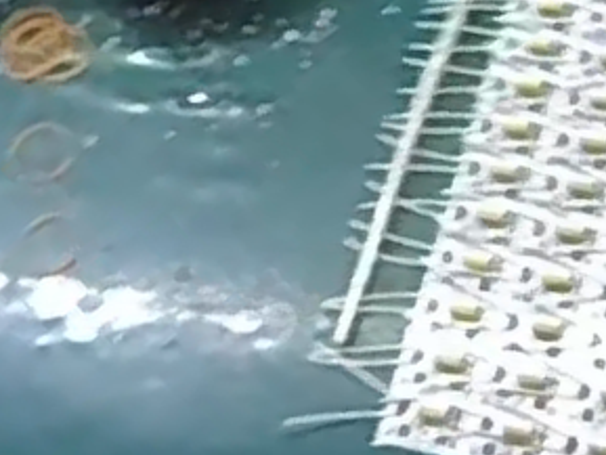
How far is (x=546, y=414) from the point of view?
0.53m

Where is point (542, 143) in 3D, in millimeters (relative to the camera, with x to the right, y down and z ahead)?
(105, -37, 582)

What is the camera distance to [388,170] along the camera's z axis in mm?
590

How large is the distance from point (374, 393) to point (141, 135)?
167mm

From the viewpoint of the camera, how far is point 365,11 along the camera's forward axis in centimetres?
63.5

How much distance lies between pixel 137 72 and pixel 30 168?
0.212ft

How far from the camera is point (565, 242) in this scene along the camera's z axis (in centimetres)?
55.9

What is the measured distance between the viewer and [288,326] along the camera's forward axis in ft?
1.84

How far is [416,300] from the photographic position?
56.0 cm

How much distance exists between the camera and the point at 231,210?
59.4cm

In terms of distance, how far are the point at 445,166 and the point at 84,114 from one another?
0.17 meters

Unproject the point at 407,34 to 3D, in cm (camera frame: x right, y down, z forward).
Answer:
(4.9, -9.1, 62.3)

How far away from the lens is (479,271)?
56.1 centimetres

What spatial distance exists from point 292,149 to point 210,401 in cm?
12.1

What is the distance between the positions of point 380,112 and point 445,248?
7.7 centimetres

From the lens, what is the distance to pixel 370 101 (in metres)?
0.61

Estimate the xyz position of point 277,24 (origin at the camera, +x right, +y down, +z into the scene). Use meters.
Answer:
(-0.012, -0.097, 0.639)

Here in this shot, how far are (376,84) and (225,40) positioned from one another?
0.254 ft
